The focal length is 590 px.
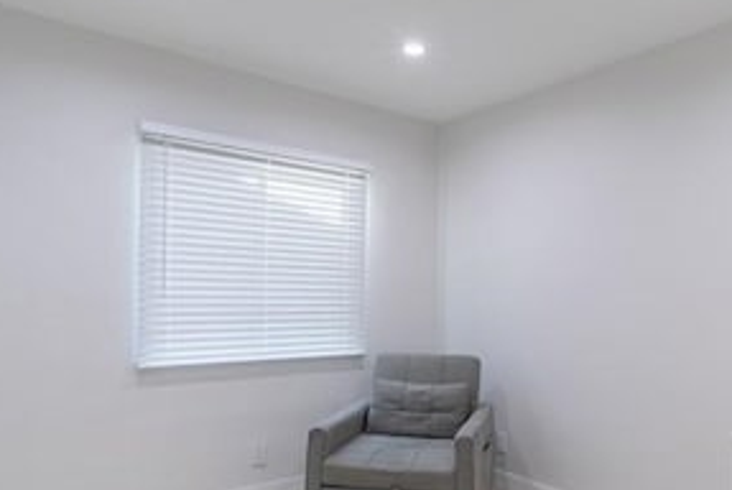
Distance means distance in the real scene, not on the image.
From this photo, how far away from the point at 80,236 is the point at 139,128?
0.63m

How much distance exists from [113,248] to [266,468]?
1.50 m

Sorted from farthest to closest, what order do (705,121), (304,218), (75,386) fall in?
(304,218)
(75,386)
(705,121)

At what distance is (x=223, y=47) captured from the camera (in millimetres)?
3395

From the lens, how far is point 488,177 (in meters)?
3.94

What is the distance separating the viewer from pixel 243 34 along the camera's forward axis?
3.21 metres

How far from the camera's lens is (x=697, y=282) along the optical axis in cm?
258

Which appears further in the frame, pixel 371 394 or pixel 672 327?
pixel 371 394

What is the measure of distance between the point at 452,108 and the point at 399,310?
1434mm

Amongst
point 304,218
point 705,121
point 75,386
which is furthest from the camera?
point 304,218

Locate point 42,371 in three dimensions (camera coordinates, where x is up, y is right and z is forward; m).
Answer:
(-0.63, -1.48, 3.09)

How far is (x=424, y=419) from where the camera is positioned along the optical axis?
3.40 meters

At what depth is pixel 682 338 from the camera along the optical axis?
2619 millimetres

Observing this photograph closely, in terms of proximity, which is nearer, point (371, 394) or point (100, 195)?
point (100, 195)

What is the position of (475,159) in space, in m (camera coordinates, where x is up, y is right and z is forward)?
(0.57, 0.81, 4.07)

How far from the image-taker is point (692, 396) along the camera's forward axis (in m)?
2.54

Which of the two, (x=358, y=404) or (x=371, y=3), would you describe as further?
(x=358, y=404)

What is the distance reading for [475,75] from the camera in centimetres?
348

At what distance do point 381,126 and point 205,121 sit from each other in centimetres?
116

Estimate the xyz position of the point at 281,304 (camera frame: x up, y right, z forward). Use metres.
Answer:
(-0.39, -0.46, 3.74)

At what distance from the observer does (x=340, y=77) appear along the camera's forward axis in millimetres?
3683

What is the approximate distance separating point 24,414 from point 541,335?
2688 millimetres

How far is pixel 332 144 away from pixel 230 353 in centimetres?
146
